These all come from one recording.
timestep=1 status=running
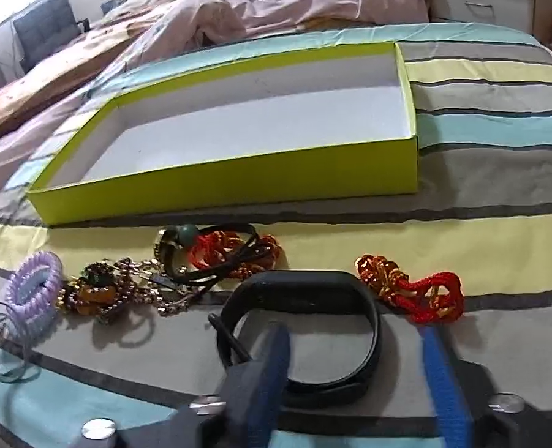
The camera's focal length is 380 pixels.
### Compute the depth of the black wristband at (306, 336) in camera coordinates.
146 millimetres

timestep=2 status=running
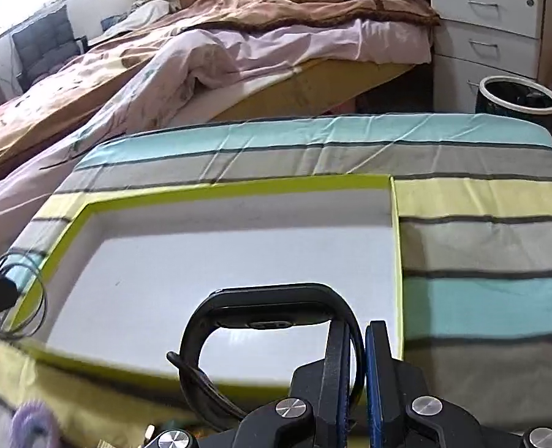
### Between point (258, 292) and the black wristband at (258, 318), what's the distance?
9 millimetres

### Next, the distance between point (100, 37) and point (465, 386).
2897 millimetres

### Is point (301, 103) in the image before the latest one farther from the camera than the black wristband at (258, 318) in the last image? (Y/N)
Y

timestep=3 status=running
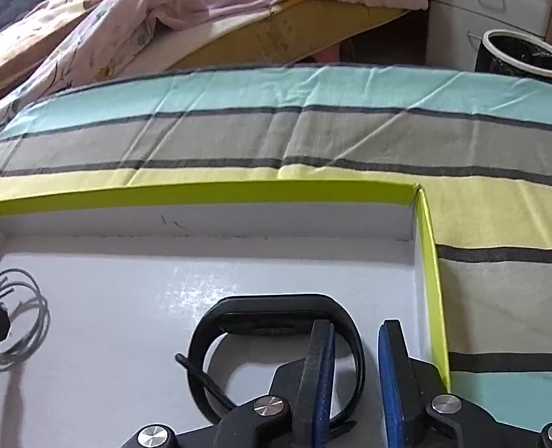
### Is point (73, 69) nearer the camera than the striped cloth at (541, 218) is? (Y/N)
N

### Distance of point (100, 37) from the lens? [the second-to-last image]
2269 millimetres

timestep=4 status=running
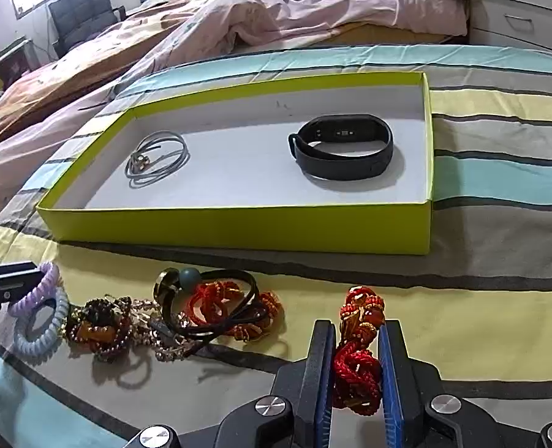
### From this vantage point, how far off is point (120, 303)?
186 millimetres

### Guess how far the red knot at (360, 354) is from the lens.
103 millimetres

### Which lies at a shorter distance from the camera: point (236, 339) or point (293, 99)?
point (236, 339)

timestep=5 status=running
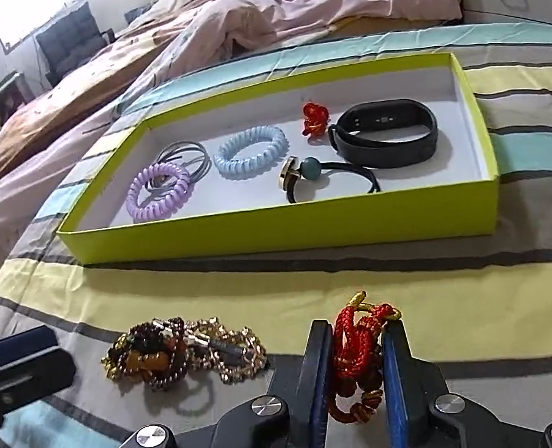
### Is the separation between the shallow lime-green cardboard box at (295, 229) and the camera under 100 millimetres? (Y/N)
N

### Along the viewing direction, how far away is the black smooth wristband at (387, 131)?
235 millimetres

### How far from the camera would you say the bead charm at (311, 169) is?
219 millimetres

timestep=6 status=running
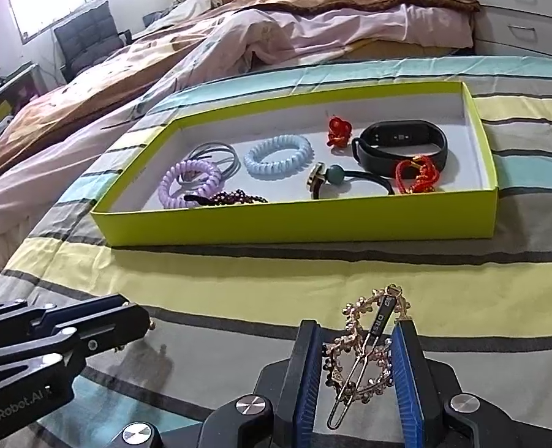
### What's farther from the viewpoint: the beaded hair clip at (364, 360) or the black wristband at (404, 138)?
the black wristband

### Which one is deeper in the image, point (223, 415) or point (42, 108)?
point (42, 108)

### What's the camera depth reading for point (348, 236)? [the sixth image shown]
208 millimetres

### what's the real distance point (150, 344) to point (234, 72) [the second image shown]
799 millimetres

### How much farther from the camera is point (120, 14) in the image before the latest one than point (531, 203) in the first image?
2270 millimetres

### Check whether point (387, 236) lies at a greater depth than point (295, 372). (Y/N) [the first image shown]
Y

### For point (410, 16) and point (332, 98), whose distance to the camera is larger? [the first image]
point (410, 16)

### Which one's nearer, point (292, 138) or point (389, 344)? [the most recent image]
point (389, 344)

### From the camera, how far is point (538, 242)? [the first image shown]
142 millimetres

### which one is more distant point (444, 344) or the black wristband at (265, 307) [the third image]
the black wristband at (265, 307)

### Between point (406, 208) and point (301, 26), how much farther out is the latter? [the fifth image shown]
740 millimetres

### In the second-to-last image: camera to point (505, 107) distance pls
216 millimetres

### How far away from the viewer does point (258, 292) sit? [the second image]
131 millimetres

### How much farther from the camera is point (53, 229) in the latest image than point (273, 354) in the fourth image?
180 millimetres

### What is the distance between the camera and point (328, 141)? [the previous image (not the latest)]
251 millimetres

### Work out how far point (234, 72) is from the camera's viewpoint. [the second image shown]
891 millimetres

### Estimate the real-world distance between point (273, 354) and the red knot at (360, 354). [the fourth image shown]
64 millimetres

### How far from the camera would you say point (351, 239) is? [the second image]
257 millimetres

